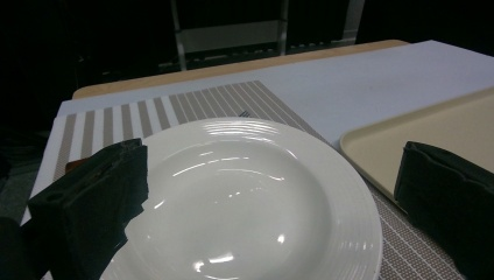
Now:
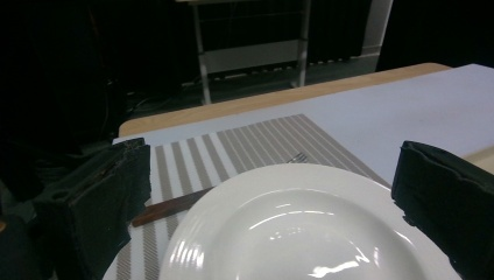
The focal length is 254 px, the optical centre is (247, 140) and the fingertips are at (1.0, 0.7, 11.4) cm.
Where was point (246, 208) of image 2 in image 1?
[174, 157]
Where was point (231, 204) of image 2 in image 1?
[160, 153]
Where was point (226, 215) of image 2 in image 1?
[153, 162]
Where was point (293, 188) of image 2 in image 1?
[225, 139]
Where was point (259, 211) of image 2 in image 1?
[187, 160]
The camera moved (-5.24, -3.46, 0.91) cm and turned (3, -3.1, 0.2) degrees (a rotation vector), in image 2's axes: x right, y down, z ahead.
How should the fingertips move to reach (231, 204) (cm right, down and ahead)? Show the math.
Match in image 1: (160, 153)
Lens distortion: small
Corrected for the turn = (160, 153) rotated by (-3, 3.1, -0.2) degrees = (175, 166)
Parallax in x = 175 - 231 = -56 px
Pixels from centre = 175 - 247 = -72 px
Depth = (focal length * move right - pixels from centre * move ahead) / parallax = (254 * (-5.24) - (-72) * 0.91) / (-56) = (-1330.96 - (-65.52)) / (-56) = -1265.44 / (-56) = 22.6 cm
Right of the camera = (x - centre x) * depth / focal length = (231 - 247) * 22.6 / 254 = -1.4 cm
Down from the camera = (y - centre y) * depth / focal length = (204 - 140) * 22.6 / 254 = 5.7 cm
Offset = (right, down, depth) - fingertips = (-1.4, 5.7, 22.6) - (1.0, 0.7, 11.4) = (-2.4, 5.0, 11.2) cm
Between the fingers? no
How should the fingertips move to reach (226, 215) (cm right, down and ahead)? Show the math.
Match in image 1: (153, 162)
Lens distortion: small
Corrected for the turn = (153, 162) rotated by (-3, 3.1, -0.2) degrees = (168, 175)
Parallax in x = 168 - 226 = -58 px
Pixels from centre = 168 - 247 = -79 px
Depth = (focal length * move right - pixels from centre * move ahead) / parallax = (254 * (-5.24) - (-79) * 0.91) / (-58) = (-1330.96 - (-71.89)) / (-58) = -1259.07 / (-58) = 21.7 cm
Right of the camera = (x - centre x) * depth / focal length = (226 - 247) * 21.7 / 254 = -1.8 cm
Down from the camera = (y - centre y) * depth / focal length = (215 - 140) * 21.7 / 254 = 6.4 cm
Offset = (right, down, depth) - fingertips = (-1.8, 6.4, 21.7) - (1.0, 0.7, 11.4) = (-2.8, 5.7, 10.3) cm
Between the fingers? no
